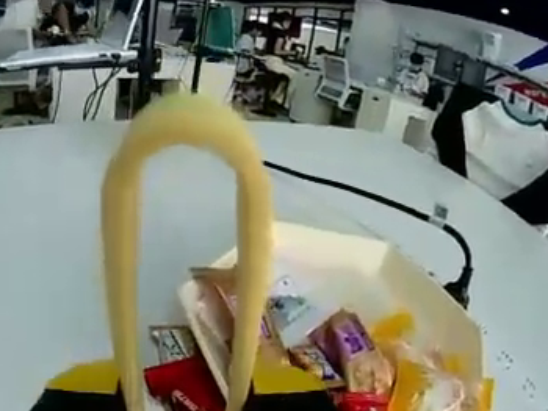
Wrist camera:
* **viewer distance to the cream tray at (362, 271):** 27 centimeters
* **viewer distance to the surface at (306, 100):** 390 centimeters
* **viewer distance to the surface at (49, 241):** 22 centimeters
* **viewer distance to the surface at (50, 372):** 13 centimeters
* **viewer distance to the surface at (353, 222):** 37 centimeters
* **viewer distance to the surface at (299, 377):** 9 centimeters
